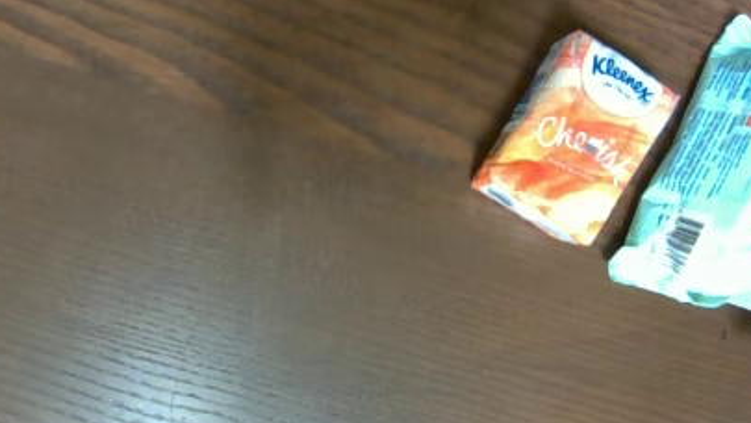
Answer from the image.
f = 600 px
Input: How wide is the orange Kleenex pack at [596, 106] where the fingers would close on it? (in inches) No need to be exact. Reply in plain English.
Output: The true width of the orange Kleenex pack at [596, 106] is 2 in.
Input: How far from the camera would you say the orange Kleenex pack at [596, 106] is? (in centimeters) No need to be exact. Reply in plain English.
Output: In this image, the depth of the orange Kleenex pack at [596, 106] is roughly 24 cm.
